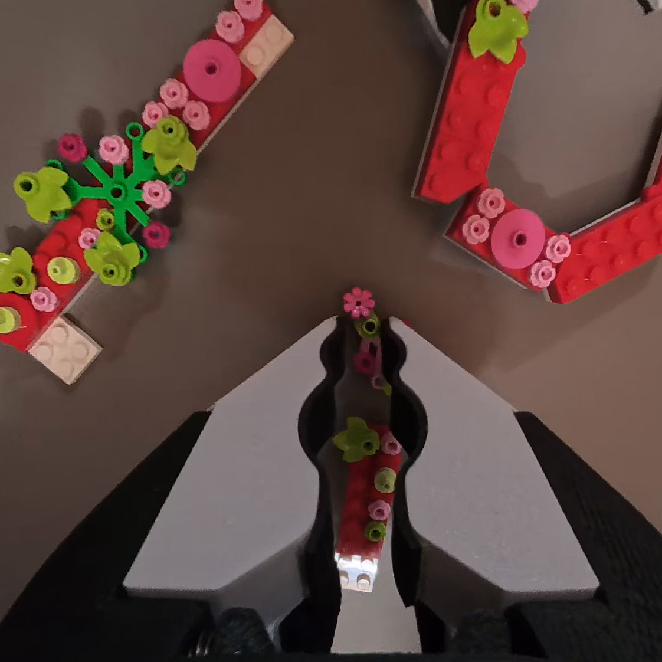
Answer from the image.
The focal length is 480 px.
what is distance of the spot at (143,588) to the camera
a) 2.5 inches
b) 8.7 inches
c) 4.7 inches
a

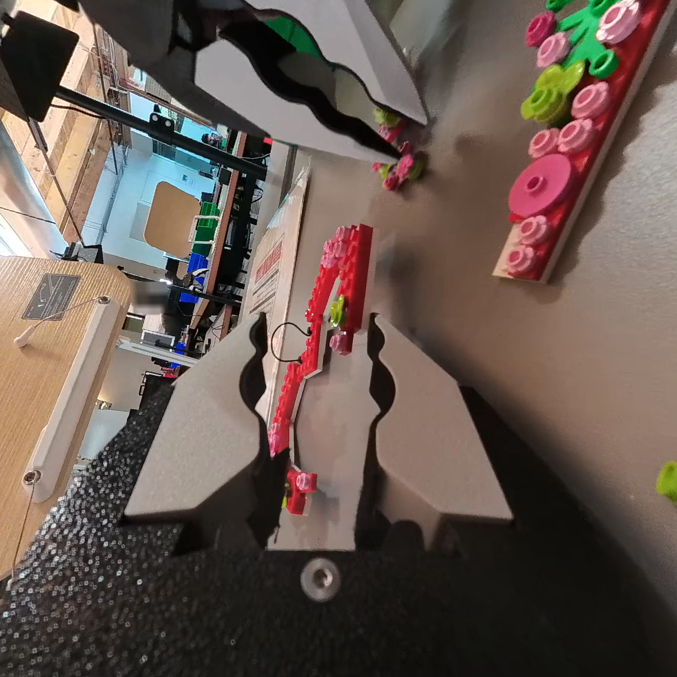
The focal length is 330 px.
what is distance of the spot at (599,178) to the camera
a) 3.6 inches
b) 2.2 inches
a

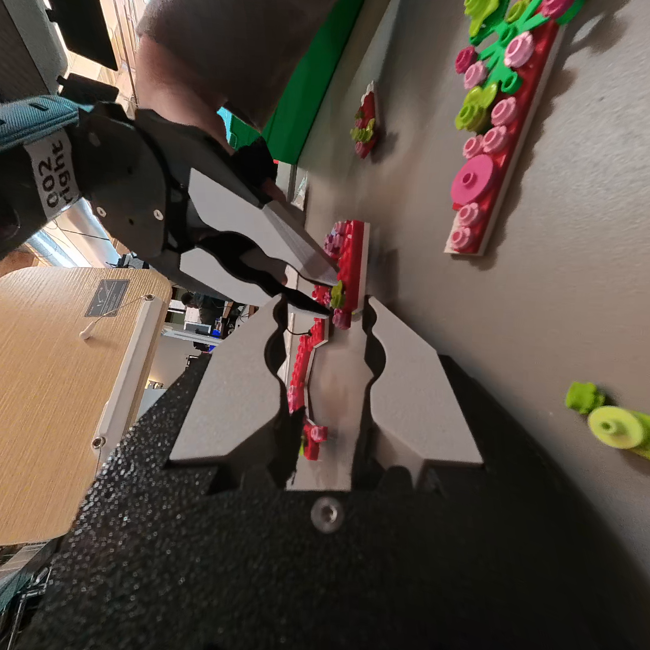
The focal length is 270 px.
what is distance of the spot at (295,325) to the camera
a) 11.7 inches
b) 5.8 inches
a

